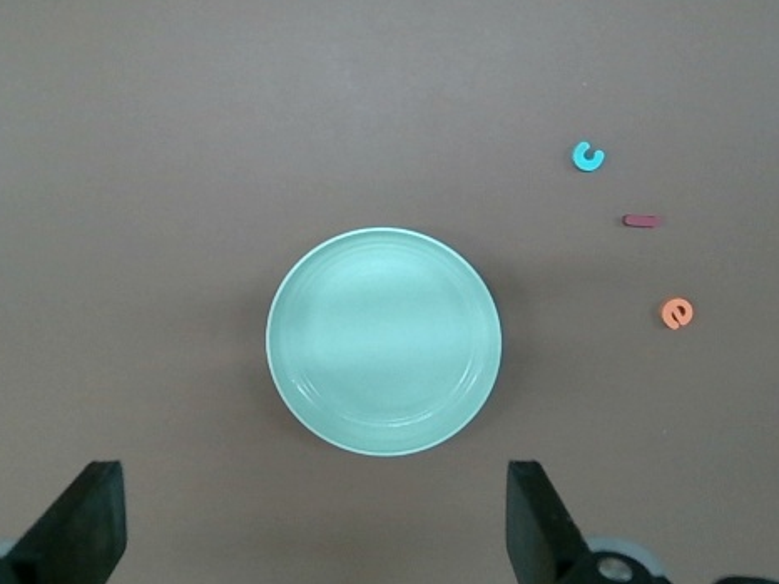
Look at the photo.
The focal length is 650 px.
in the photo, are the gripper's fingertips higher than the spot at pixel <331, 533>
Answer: Yes.
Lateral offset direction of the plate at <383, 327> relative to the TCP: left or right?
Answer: Hmm, right.
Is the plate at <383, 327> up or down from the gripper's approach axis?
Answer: It's down.
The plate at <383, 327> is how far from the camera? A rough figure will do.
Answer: 561 mm or so.
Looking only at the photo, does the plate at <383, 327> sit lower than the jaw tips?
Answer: No.
